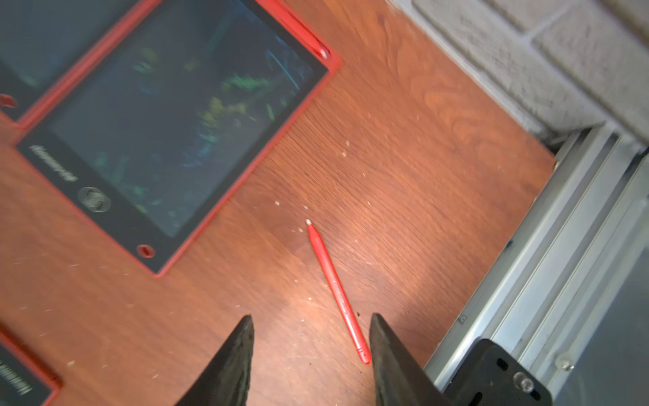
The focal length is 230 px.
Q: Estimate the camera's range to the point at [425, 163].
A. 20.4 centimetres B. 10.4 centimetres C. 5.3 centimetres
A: A
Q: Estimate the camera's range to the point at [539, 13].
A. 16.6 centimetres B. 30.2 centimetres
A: A
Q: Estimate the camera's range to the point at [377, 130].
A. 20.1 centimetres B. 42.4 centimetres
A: A
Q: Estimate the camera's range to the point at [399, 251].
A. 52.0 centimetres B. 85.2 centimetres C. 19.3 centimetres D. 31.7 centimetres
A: C
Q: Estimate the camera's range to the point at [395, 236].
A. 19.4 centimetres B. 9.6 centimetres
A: A
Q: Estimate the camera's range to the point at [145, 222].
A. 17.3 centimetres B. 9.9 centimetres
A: A
